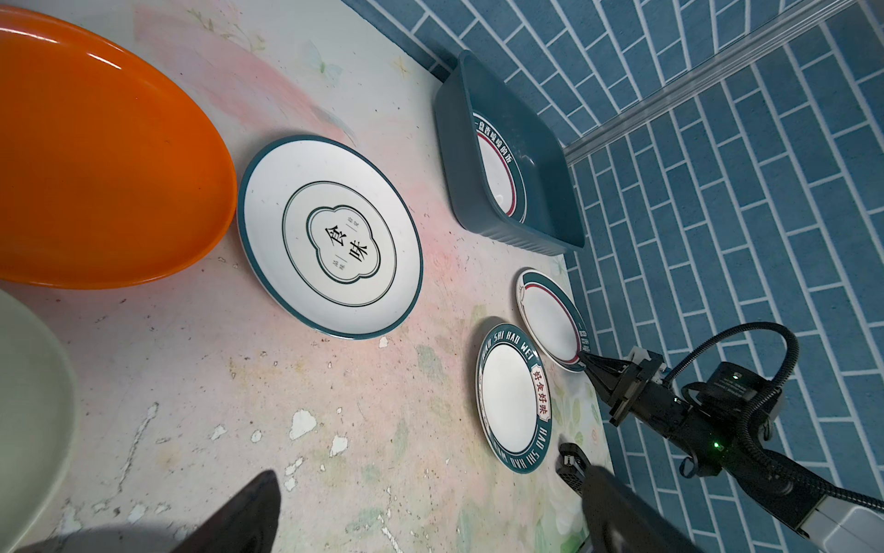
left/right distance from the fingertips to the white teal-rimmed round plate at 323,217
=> 0.095 m left
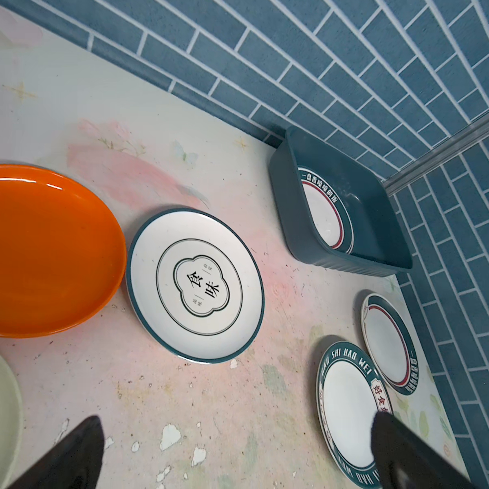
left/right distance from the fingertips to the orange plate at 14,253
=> 0.189 m left
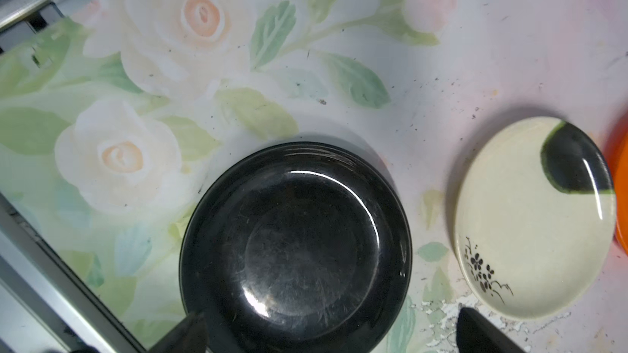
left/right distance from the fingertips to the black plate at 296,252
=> 0.023 m left
